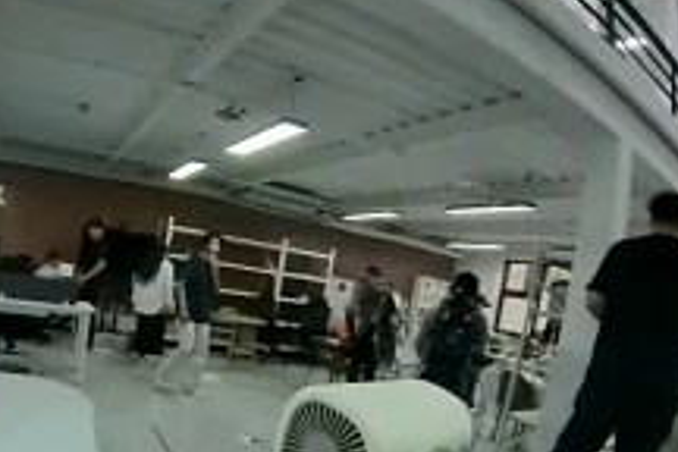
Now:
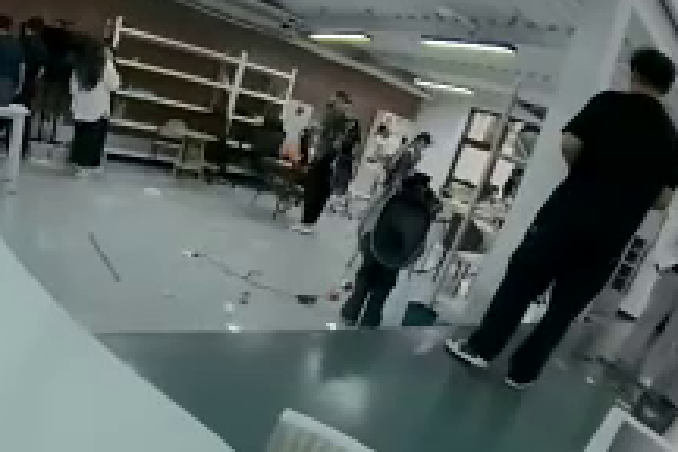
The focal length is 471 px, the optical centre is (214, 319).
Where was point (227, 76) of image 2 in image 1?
[272, 262]
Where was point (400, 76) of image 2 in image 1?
[432, 242]
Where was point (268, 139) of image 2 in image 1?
[314, 317]
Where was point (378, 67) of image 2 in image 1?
[410, 236]
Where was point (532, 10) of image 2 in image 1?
[543, 167]
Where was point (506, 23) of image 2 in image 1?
[522, 182]
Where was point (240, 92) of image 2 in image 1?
[284, 275]
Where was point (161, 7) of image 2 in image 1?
[208, 205]
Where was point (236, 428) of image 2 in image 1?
out of view
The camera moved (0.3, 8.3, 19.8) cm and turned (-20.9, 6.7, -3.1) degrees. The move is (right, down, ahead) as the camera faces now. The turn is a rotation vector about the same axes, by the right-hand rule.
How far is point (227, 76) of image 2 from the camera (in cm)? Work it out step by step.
Match in image 1: (272, 262)
Lens distortion: too large to triangulate
Depth by eye ≈ 548.6 cm
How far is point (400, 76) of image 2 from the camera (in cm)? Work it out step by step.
Match in image 1: (432, 242)
Lens distortion: too large to triangulate
Depth by eye ≈ 515.8 cm
